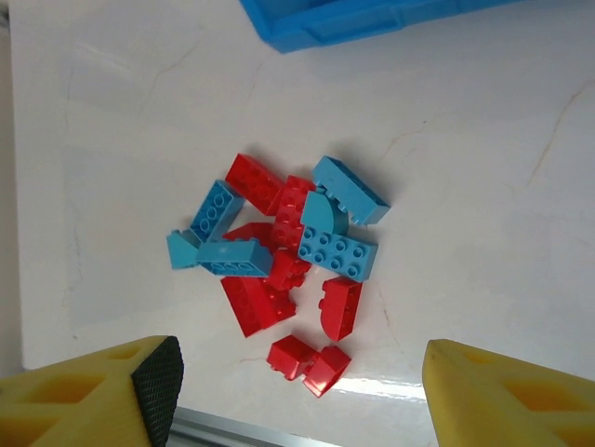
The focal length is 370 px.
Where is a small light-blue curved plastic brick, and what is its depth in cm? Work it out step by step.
Location: (321, 214)
Endpoints: (322, 230), (330, 200)
Apparent span = sqrt((330 - 322)^2 + (230 - 200)^2) = 31 px
Real span ≈ 2.5 cm
Distance = focal length * real span / apparent span = 370 * 2.5 / 31 = 29.8 cm
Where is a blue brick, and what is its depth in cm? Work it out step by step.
Location: (348, 256)
Endpoints: (300, 243), (371, 264)
Apparent span = sqrt((371 - 300)^2 + (264 - 243)^2) = 74 px
Real span ≈ 6.5 cm
Distance = focal length * real span / apparent span = 370 * 6.5 / 74 = 32.5 cm
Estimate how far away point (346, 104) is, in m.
0.324
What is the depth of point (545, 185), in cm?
24.7
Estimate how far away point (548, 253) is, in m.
0.246
